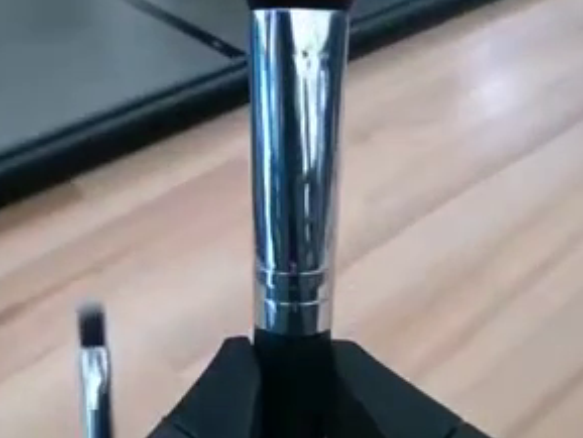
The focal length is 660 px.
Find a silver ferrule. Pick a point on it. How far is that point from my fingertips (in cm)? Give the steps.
Where the fingertips would meet: at (298, 376), depth ≈ 11.0 cm
Silver ferrule: at (297, 35), depth ≈ 8.1 cm
Forward = object depth − fingertip depth = 8.1 − 11.0 = -2.9 cm
Right of the fingertips ≈ -0.3 cm
Down from the fingertips ≈ -4.7 cm
Straight-line distance = √(forward² + right² + down²) = √((-2.9)² + (-0.3)² + (-4.7)²) = 5.5 cm
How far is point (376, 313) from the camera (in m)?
0.253
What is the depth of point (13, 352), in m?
0.242
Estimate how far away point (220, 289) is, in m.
0.264
